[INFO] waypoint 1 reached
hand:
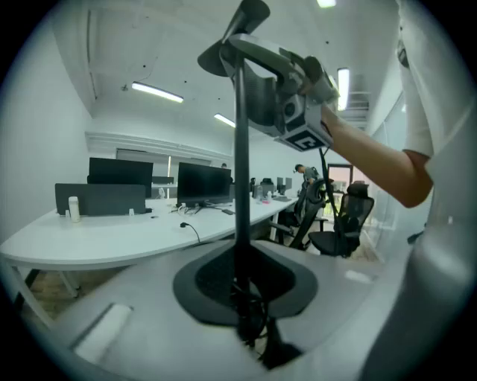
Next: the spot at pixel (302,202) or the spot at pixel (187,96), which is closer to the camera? spot at pixel (302,202)
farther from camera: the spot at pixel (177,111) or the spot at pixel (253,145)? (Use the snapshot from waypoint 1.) spot at pixel (253,145)
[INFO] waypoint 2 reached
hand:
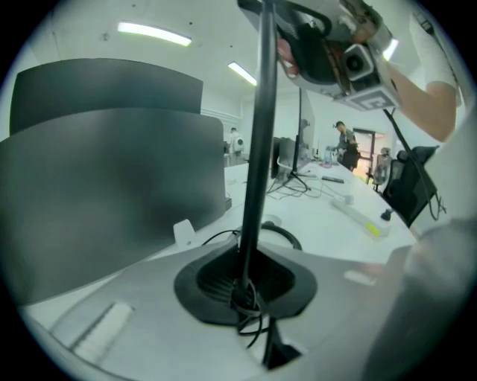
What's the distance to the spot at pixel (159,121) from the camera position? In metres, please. 0.14
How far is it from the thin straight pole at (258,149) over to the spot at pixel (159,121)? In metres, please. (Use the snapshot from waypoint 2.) 0.17
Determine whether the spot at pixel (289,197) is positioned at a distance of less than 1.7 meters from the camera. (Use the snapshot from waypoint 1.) no
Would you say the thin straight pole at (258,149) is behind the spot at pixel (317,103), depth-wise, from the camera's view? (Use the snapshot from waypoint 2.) no
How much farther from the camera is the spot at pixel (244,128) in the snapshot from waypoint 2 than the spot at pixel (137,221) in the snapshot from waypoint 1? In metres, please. 3.85
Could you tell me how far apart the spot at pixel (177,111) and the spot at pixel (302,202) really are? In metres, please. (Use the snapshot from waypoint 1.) 4.83
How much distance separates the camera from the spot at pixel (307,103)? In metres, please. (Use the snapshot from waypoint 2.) 0.40
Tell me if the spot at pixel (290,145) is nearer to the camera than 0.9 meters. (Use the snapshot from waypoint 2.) yes
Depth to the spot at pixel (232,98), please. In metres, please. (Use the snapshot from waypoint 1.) 3.09
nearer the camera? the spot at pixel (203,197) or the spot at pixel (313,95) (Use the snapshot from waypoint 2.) spot at pixel (203,197)
